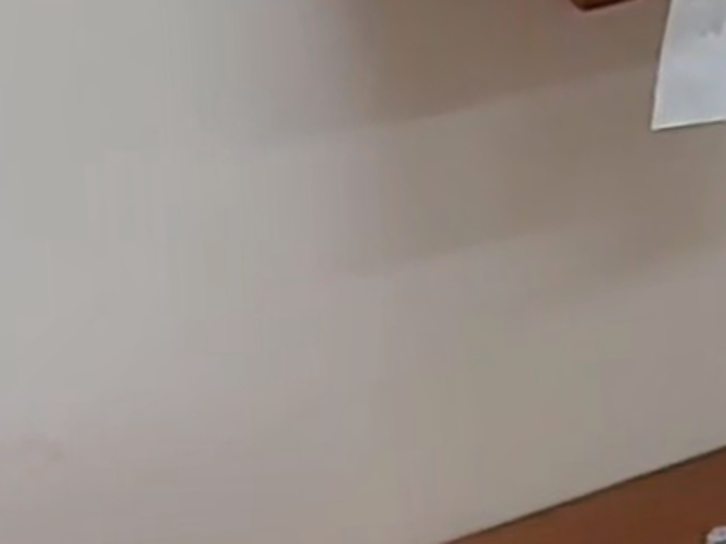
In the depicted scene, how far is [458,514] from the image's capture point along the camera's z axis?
1.207 m

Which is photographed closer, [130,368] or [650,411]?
[130,368]

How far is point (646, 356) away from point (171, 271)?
427mm

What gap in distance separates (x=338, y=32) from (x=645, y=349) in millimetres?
407

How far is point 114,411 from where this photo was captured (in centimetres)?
107.1

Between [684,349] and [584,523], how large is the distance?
0.183m

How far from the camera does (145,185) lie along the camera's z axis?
101.4cm

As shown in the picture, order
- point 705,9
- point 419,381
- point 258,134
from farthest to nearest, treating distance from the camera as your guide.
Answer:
point 419,381 → point 258,134 → point 705,9

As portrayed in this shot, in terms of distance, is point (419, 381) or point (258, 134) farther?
point (419, 381)

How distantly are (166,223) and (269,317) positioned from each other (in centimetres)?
11.7

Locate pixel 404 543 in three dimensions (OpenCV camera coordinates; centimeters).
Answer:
(3.6, 24.0, 119.8)

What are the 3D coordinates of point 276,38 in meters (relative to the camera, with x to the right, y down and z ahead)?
(-0.058, -0.163, 0.991)

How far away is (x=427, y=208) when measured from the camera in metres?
1.094

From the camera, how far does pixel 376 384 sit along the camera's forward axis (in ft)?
3.751

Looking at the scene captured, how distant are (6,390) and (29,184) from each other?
0.533ft

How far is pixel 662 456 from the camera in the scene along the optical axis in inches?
48.74

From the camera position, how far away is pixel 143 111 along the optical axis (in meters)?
0.984

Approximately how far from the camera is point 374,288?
1.115m

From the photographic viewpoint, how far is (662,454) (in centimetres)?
123.9

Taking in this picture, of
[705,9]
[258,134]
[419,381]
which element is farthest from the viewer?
[419,381]

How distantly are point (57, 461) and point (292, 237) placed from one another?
0.246 metres

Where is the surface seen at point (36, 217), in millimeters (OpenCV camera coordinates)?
(-222, -35, 988)
